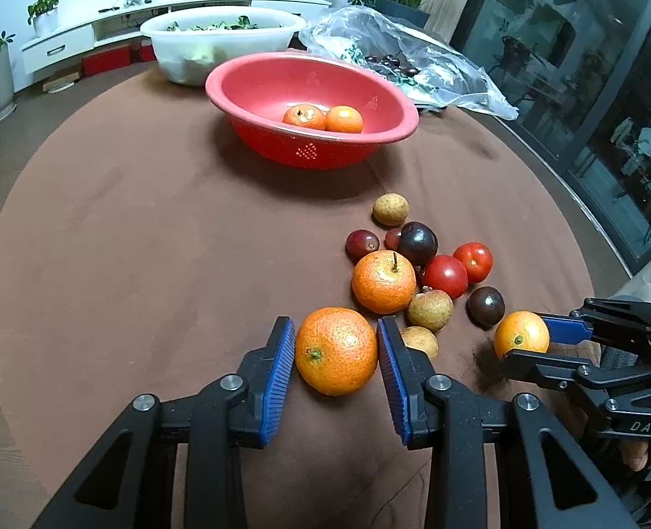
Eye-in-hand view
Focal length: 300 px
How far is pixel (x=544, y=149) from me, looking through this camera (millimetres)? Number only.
1701
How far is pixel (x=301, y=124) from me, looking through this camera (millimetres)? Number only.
239
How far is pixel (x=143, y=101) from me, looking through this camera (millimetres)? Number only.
275
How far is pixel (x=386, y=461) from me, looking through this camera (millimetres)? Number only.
132
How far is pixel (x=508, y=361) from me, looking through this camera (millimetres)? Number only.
133
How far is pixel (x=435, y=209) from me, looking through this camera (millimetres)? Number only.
257
